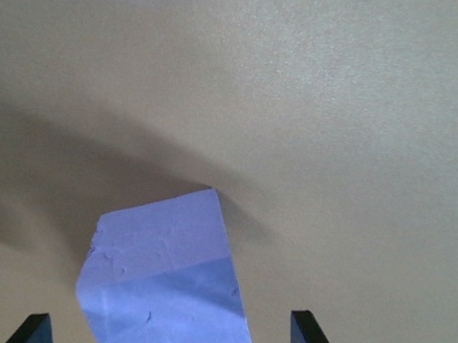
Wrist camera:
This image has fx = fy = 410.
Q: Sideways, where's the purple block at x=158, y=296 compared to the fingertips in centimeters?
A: 0.4 to the left
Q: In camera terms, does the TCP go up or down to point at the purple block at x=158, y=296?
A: up
